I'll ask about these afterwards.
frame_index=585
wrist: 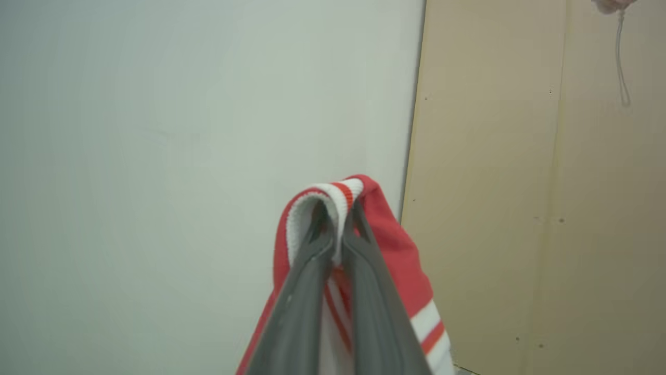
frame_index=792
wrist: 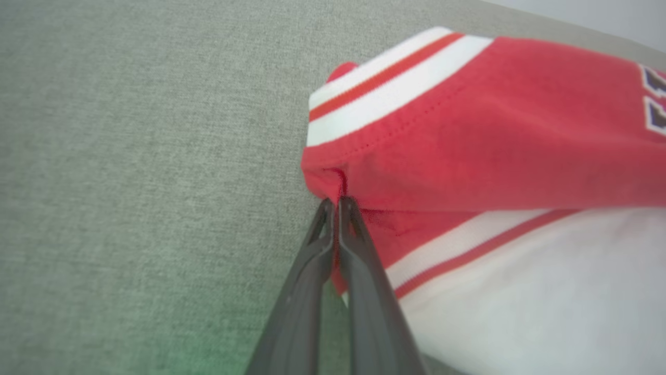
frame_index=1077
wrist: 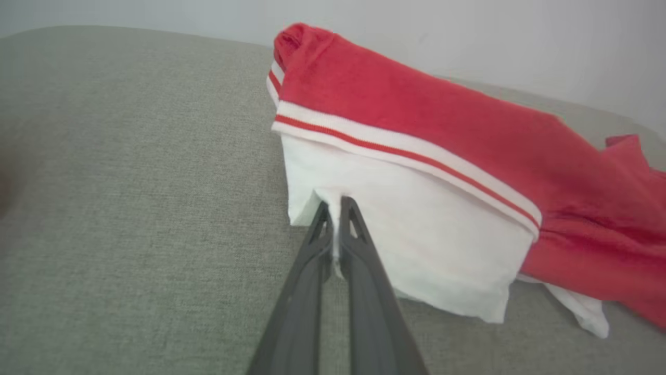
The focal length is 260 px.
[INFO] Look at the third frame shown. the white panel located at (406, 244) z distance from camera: 132mm.
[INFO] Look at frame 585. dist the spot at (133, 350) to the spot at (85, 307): 127mm.
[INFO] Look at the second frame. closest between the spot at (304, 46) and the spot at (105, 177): The spot at (105, 177).
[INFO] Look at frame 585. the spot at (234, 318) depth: 546mm.
